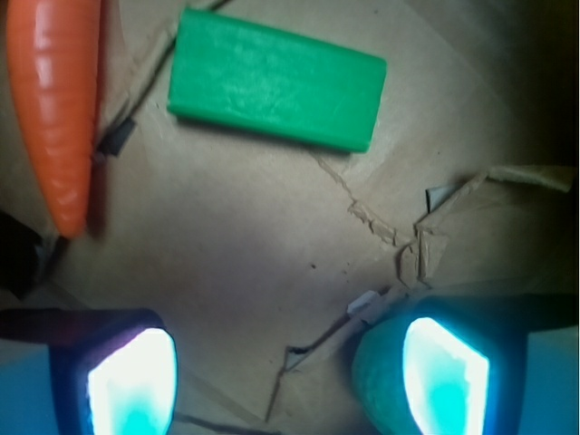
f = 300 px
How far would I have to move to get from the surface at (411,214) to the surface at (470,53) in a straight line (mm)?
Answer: 60 mm
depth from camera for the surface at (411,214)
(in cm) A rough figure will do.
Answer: 11 cm
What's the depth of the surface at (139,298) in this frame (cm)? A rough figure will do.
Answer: 10 cm
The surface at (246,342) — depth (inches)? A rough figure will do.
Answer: 4 in
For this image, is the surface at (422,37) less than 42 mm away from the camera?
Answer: No
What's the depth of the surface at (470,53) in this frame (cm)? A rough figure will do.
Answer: 10 cm
